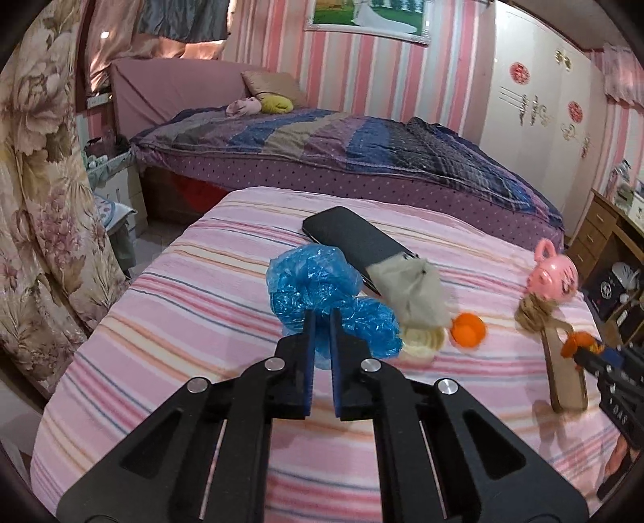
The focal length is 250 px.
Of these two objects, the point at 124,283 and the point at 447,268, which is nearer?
the point at 447,268

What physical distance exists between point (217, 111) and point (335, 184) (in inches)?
44.64

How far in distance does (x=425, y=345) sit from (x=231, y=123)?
1.28 m

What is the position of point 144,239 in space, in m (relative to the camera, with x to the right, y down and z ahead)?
(-0.973, -0.091, 1.113)

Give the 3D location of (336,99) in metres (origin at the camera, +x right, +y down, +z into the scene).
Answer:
(0.162, -1.700, 2.313)

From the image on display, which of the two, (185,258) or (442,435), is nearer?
(442,435)

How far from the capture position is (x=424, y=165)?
2.520 ft

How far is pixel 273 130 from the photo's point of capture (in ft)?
3.03

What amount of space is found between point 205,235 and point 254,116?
136.9cm

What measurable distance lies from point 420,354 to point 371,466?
10.5cm

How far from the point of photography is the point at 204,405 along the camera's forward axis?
0.05 metres

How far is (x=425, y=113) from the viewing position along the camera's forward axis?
2155 mm

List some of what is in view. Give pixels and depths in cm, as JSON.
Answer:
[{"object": "crumpled blue plastic bag", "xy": [318, 289], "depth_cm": 13.7}]

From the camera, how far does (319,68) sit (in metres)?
2.14

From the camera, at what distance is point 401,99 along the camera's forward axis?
2140 millimetres

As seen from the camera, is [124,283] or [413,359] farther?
[124,283]

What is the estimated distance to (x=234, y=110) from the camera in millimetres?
1350

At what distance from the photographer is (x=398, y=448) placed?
42 mm
